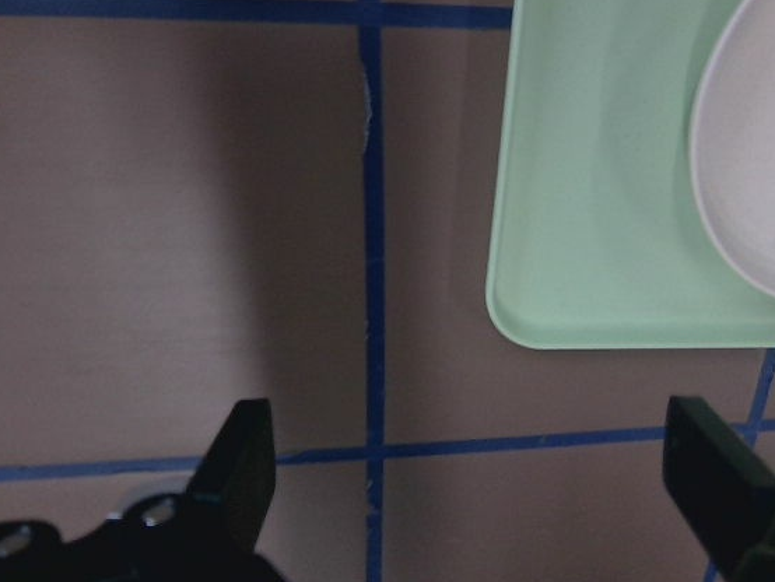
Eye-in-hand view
From the hand's current position, the pale green rectangular tray @ (606, 260) is to the right.
Ignoring sideways offset, the pale green rectangular tray @ (606, 260) is ahead of the fingertips along the gripper's pointing direction by 198mm.
